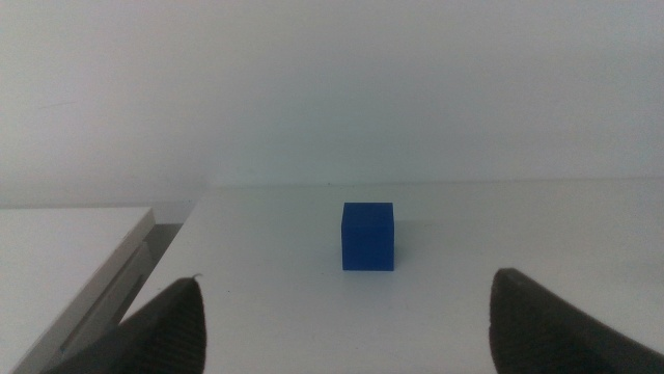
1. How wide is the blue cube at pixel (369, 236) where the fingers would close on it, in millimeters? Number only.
48
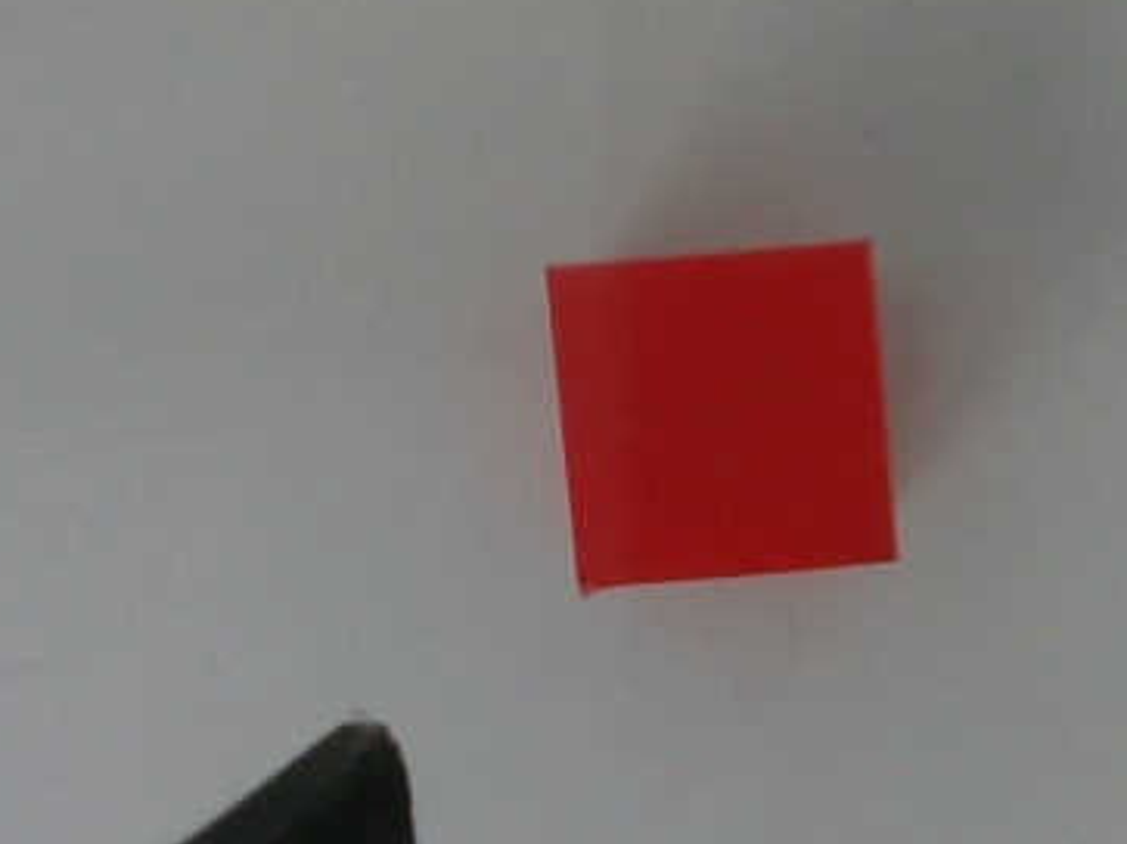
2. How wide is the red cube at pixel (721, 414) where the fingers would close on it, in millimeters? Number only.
48
